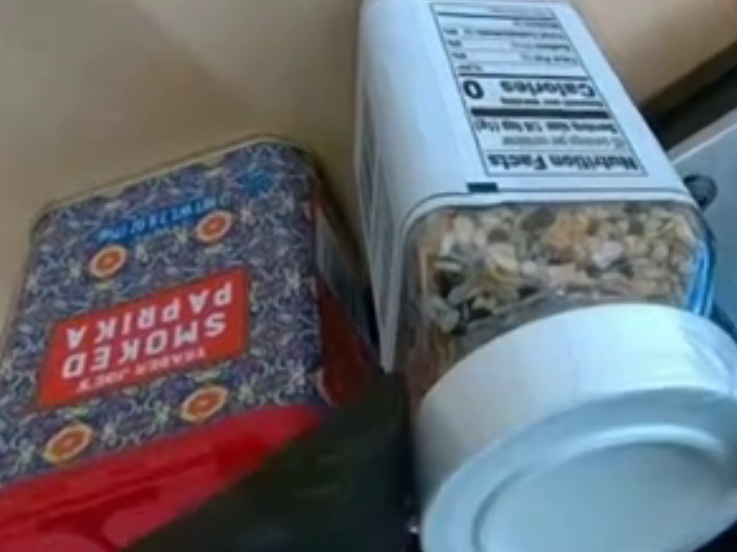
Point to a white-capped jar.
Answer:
[540,305]

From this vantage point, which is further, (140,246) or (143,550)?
(140,246)

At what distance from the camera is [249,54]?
0.167 metres

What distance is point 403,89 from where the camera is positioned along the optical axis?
12.4cm

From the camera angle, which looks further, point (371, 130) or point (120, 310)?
point (120, 310)

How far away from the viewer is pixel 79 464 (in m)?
0.135

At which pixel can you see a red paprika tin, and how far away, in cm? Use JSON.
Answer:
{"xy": [148, 353], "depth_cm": 14.7}

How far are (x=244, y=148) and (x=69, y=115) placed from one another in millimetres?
34

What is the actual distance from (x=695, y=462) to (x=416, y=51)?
76 millimetres

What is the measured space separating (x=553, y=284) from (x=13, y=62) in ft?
0.388

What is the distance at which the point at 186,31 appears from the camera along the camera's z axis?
0.538 ft

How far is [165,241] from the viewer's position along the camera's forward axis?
0.547ft

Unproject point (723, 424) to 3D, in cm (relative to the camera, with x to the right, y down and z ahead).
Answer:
(3.9, 1.6, 8.6)

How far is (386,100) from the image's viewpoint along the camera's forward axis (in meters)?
0.127

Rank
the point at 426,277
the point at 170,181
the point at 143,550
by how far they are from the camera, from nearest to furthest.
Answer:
1. the point at 143,550
2. the point at 426,277
3. the point at 170,181

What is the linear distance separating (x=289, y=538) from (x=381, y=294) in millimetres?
65

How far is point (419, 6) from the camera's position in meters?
0.142

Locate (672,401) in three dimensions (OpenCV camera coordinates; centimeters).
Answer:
(3.2, 1.3, 8.3)

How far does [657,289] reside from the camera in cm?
10.1
